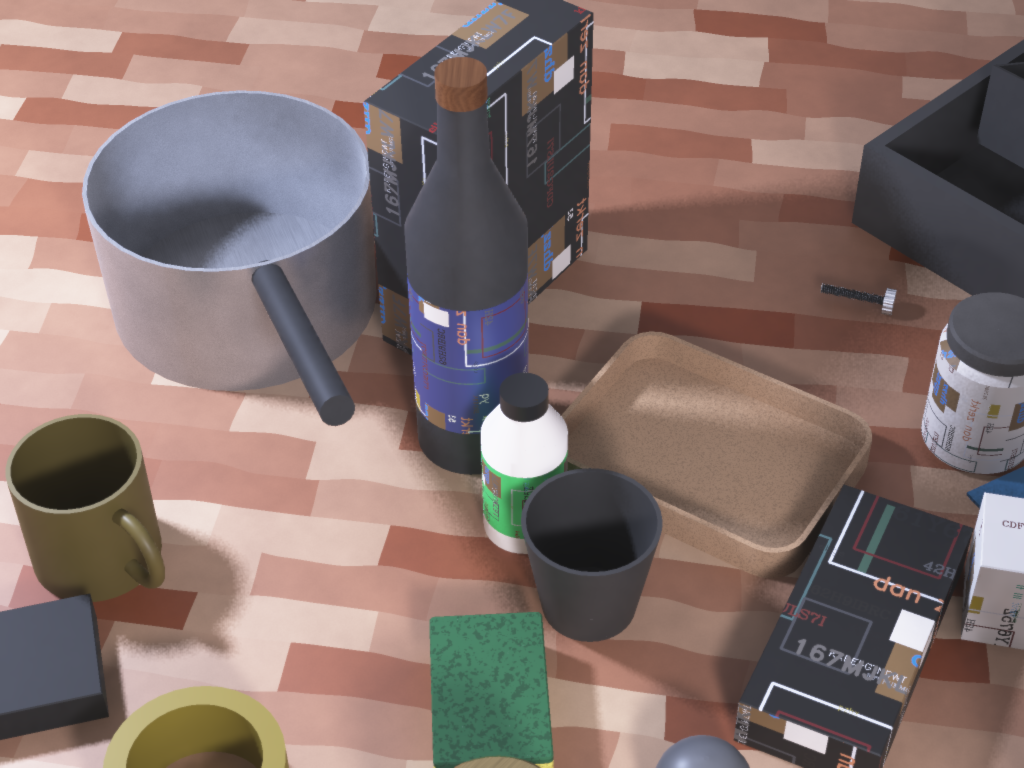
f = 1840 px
The physical width of the cup at [590, 540] comes out to 0.08 m.
The distance from the camera to the box at [853, 635] is 1.09 m.
Side to side, the width of the tray at [719, 449] is about 0.19 m.
Along the camera's viewing axis, the bolt is 1.34 m out.
